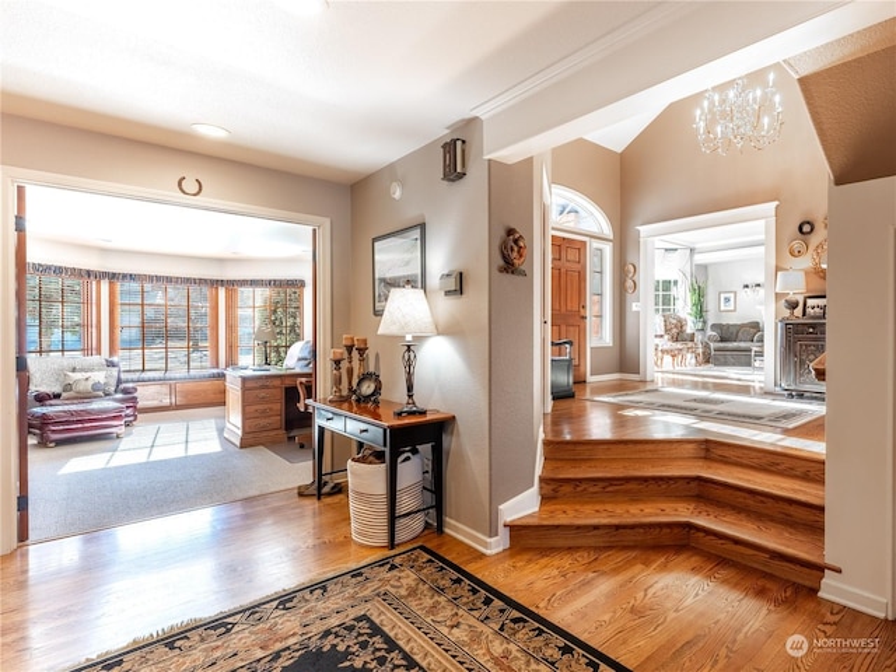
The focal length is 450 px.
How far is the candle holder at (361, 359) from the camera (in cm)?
355.7
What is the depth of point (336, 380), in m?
3.47
